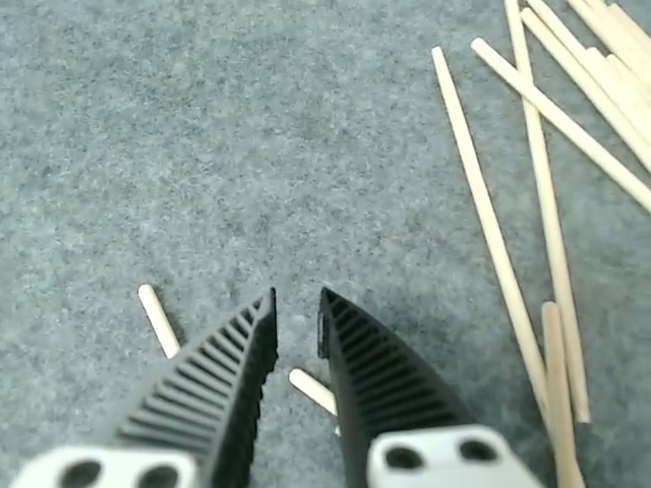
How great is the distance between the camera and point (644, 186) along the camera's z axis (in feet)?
0.58

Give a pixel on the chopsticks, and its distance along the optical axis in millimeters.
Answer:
(487, 225), 178 millimeters

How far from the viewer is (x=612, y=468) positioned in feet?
0.48

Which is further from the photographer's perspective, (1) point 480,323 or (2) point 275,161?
(2) point 275,161

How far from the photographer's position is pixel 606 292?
0.17 m

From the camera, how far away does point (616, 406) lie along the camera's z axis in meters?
0.15

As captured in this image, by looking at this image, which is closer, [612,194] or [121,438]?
[121,438]

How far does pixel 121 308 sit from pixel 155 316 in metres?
0.01

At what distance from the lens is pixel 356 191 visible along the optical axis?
7.40 inches

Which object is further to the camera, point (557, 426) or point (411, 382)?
point (557, 426)

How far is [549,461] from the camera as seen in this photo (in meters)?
0.15

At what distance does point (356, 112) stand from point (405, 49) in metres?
0.04

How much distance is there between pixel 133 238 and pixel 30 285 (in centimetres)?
4.4

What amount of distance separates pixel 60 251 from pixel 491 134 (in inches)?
7.26

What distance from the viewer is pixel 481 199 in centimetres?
18.1

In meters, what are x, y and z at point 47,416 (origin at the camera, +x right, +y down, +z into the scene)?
(-0.100, 0.062, 0.166)

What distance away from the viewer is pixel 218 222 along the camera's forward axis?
187mm

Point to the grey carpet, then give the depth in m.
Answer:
(203, 122), 0.205 m

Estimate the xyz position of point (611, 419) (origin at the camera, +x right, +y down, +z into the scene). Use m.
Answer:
(0.095, 0.057, 0.152)
